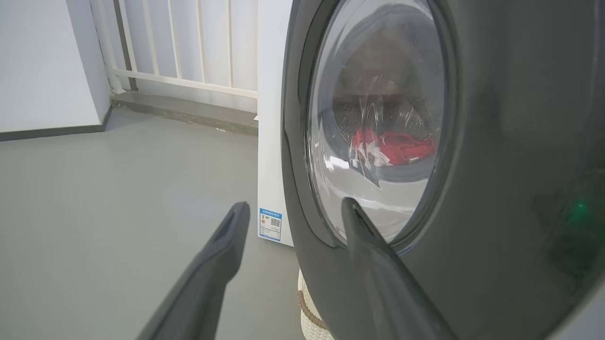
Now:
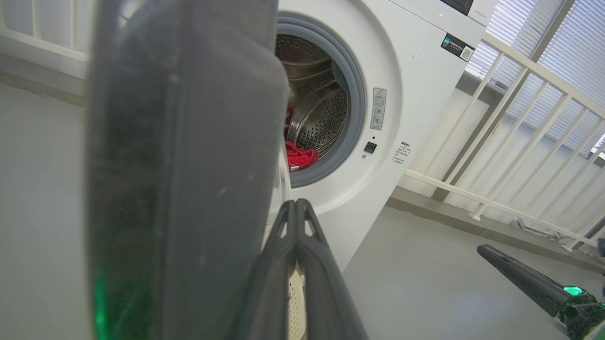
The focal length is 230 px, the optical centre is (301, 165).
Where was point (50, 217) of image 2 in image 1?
[206, 214]
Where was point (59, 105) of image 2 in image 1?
[196, 126]
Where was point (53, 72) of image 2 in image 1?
[189, 102]
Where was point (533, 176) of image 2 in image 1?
out of view
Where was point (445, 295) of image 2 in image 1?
out of view
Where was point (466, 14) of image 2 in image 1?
out of view
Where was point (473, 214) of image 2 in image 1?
out of view
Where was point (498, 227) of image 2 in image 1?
out of view
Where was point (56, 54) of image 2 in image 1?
[189, 87]
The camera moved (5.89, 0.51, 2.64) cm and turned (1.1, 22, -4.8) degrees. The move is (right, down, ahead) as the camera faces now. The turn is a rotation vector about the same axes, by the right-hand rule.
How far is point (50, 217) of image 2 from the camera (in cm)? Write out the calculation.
In image 1: (206, 214)
Lens distortion: too large to triangulate
Depth by eye ≈ 56.3 cm
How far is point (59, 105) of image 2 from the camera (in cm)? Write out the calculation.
In image 1: (196, 126)
Lens distortion: too large to triangulate
Depth by eye ≈ 101.6 cm
